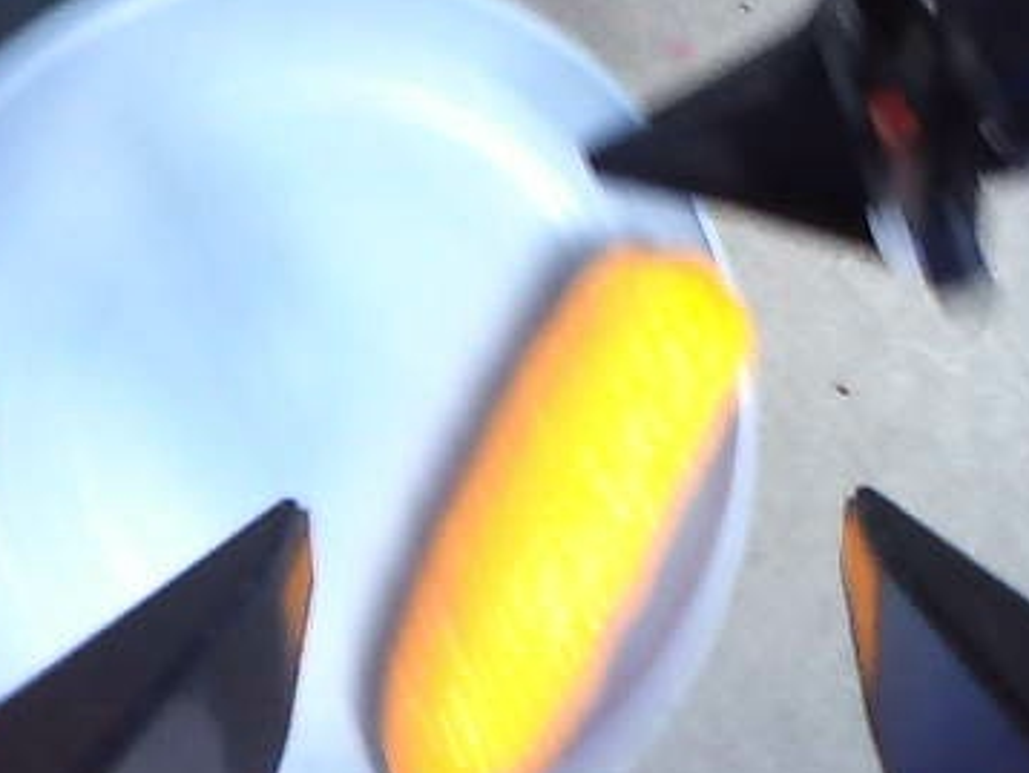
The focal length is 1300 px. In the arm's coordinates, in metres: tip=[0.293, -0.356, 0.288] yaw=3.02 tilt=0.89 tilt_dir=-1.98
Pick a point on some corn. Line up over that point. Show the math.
Corn: pixel (561, 533)
Spot straight below the gripper: (267, 769)
Offset right in the image ≈ 0.054 m
Offset up in the image ≈ 0.046 m
Image right, in the arm's axes = (cos(yaw), sin(yaw)) = (cos(3.02), sin(3.02)) = (-0.993, 0.121)
Image up, in the arm's axes = (-sin(yaw), cos(yaw)) = (-0.121, -0.993)
Move = offset right · image right + offset up · image up = 0.054 · (-0.993, 0.121) + 0.046 · (-0.121, -0.993) = (-0.059, -0.039) m
Goal = tip + move = (0.293, -0.356) + (-0.059, -0.039) = (0.234, -0.395) m
Length of the move = √((-0.059)² + (-0.039)²) = 0.071 m
Lined up before moving (within 0.02 m)? 0.071 ≥ 0.02, so no
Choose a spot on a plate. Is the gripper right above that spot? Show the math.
Plate: pixel (162, 360)
Spot straight below the gripper: (267, 769)
Offset right in the image ≈ -0.042 m
Offset up in the image ≈ 0.085 m
Image right, in the arm's axes = (cos(yaw), sin(yaw)) = (cos(3.02), sin(3.02)) = (-0.993, 0.121)
Image up, in the arm's axes = (-sin(yaw), cos(yaw)) = (-0.121, -0.993)
Move = offset right · image right + offset up · image up = -0.042 · (-0.993, 0.121) + 0.085 · (-0.121, -0.993) = (0.031, -0.089) m
Goal = tip + move = (0.293, -0.356) + (0.031, -0.089) = (0.324, -0.445) m
Length of the move = √(0.031² + (-0.089)²) = 0.094 m
Lined up (within 0.02 m)? 0.094 ≥ 0.02, so no
